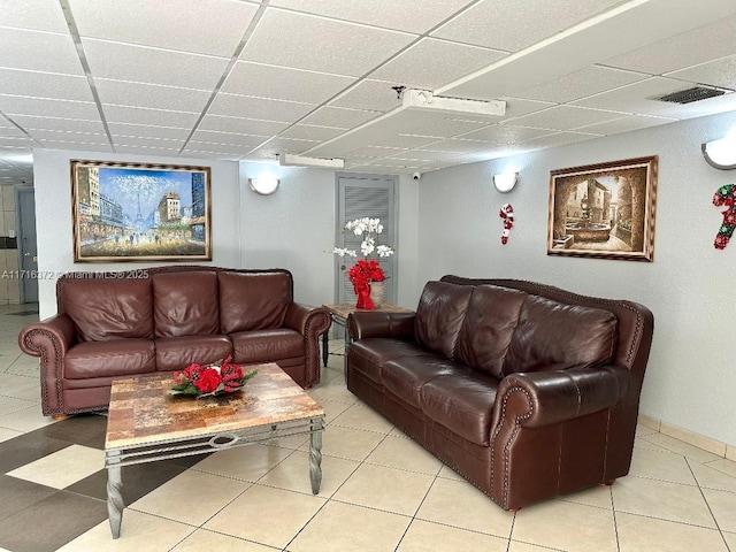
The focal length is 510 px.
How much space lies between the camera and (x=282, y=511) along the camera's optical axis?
247 centimetres

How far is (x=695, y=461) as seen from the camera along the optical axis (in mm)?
3068

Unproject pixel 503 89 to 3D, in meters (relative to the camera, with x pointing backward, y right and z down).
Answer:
(-2.54, 0.67, -0.92)

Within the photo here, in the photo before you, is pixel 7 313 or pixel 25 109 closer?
pixel 25 109

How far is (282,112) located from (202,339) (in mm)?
1904

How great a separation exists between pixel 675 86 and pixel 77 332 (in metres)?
4.34

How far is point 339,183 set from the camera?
6.13 meters

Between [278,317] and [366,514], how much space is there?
253cm

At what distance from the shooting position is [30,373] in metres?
4.74

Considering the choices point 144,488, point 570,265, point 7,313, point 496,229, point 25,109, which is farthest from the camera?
point 7,313

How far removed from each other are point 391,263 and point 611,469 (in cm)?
406

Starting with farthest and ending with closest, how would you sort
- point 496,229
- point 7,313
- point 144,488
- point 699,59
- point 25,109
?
point 7,313
point 496,229
point 25,109
point 144,488
point 699,59

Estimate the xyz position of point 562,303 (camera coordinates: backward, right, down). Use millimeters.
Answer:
(-3172, 1206, 167)

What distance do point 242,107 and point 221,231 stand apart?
2584mm

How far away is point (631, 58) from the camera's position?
7.10 feet

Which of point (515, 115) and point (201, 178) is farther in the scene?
point (201, 178)

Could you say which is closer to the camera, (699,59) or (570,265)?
(699,59)

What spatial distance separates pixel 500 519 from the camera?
242 centimetres

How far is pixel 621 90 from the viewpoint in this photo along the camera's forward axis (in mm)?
2623

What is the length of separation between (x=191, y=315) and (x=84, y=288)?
86 centimetres

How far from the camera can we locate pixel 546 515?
2461 mm

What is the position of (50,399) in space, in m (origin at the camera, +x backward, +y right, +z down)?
(-3.54, -2.20, 0.85)

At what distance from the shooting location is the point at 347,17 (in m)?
1.80
